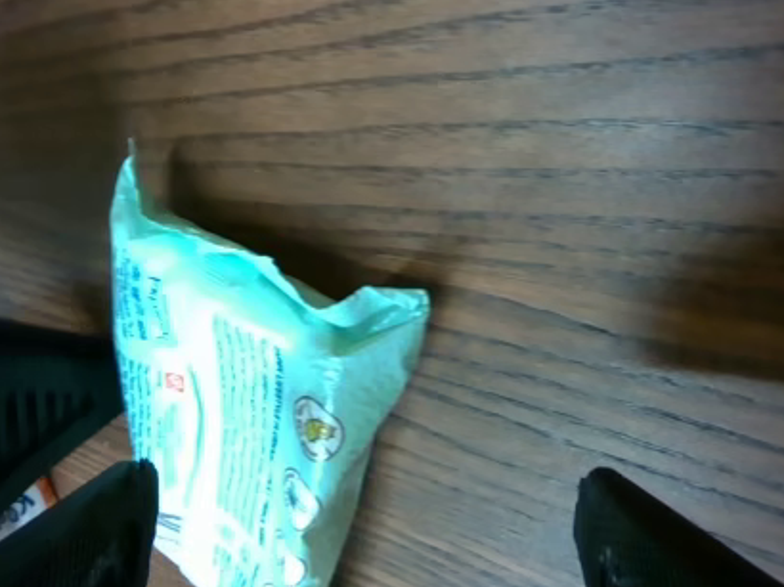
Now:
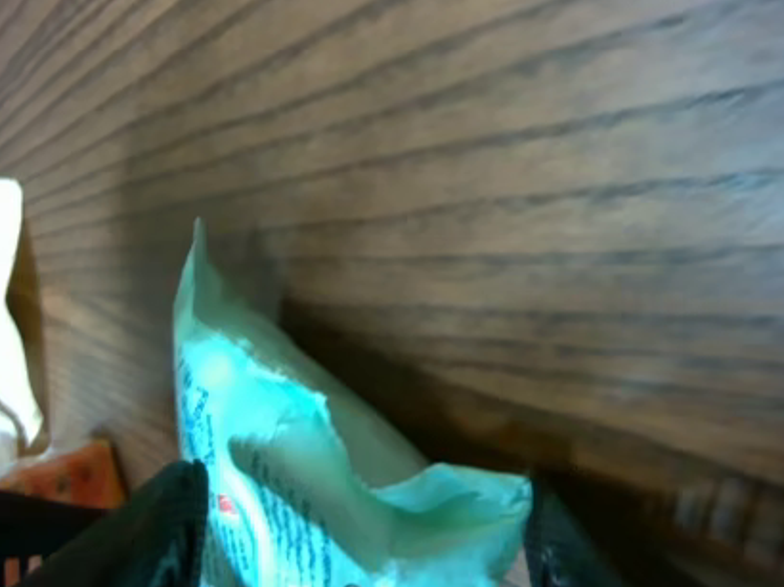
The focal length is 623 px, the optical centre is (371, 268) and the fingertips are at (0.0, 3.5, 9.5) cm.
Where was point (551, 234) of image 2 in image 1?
[460, 153]
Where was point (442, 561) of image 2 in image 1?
[372, 357]
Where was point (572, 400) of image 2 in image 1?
[464, 276]
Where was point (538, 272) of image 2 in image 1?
[447, 181]
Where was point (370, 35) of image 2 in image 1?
out of view
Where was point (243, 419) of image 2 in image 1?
[196, 292]
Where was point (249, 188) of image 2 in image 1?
[190, 96]
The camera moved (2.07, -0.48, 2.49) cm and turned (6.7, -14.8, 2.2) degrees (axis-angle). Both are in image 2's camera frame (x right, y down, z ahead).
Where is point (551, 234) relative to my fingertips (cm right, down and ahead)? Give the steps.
Same point in image 1: (460, 153)
Lens distortion: small
With the camera's turn undone = (460, 153) rotated by (-6.7, 14.8, -2.2) degrees = (628, 215)
Shift in x = 628 − 551 = 77 px
Pixels from centre = 628 − 371 = 257 px
Depth = (focal length × move right − pixels from centre × move ahead) ÷ shift = (623 × 2.07 − 257 × 2.49) ÷ 77 = (1289.61 − 639.93) ÷ 77 = 649.68 ÷ 77 = 8.4 cm
Right of the camera = (x − centre x) × depth ÷ focal length = (551 − 371) × 8.4 ÷ 623 = 2.4 cm
Down from the camera = (y − centre y) × depth ÷ focal length = (234 − 268) × 8.4 ÷ 623 = -0.5 cm
Offset = (right, down, depth) − fingertips = (2.4, -0.5, 8.4) − (0.0, 3.5, 9.5) = (2.4, -4.0, -1.1) cm
Is that point where the fingertips would close? no
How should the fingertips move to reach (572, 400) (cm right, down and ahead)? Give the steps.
Same point in image 1: (464, 276)
Lens distortion: small
With the camera's turn undone = (464, 276) rotated by (-6.7, 14.8, -2.2) degrees = (643, 346)
Shift in x = 643 − 572 = 71 px
Pixels from centre = 643 − 371 = 272 px
Depth = (focal length × move right − pixels from centre × move ahead) ÷ shift = (623 × 2.07 − 272 × 2.49) ÷ 71 = (1289.61 − 677.28) ÷ 71 = 612.33 ÷ 71 = 8.6 cm
Right of the camera = (x − centre x) × depth ÷ focal length = (572 − 371) × 8.6 ÷ 623 = 2.8 cm
Down from the camera = (y − centre y) × depth ÷ focal length = (400 − 268) × 8.6 ÷ 623 = 1.8 cm
Offset = (right, down, depth) − fingertips = (2.8, 1.8, 8.6) − (0.0, 3.5, 9.5) = (2.8, -1.7, -0.9) cm
Is that point where the fingertips would close? no
